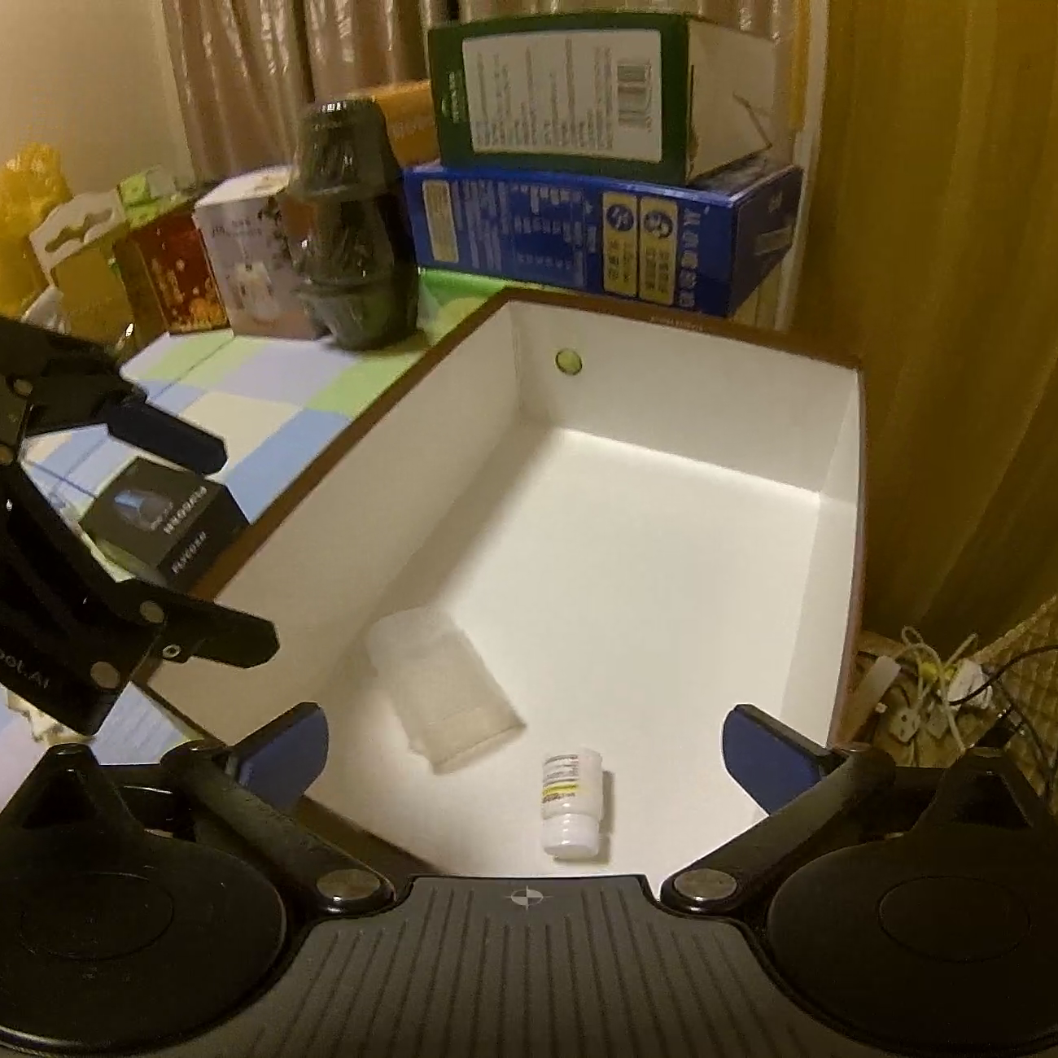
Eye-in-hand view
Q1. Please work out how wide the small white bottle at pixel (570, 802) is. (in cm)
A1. 2.8 cm

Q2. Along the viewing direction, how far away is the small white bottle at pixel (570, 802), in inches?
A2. 10.0 in

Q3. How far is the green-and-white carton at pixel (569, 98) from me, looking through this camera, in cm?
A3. 32.1 cm

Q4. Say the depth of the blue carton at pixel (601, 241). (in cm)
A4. 38.6 cm

